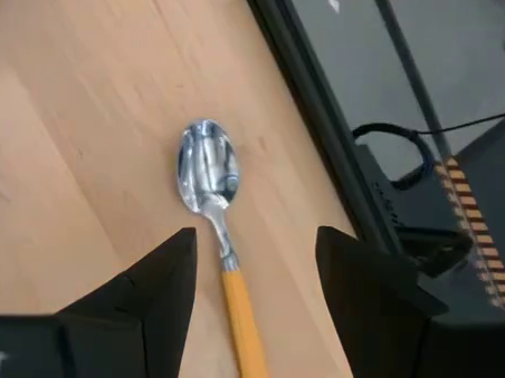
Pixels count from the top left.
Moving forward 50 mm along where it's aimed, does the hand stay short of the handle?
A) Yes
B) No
A
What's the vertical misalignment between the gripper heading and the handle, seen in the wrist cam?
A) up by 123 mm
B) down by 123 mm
B
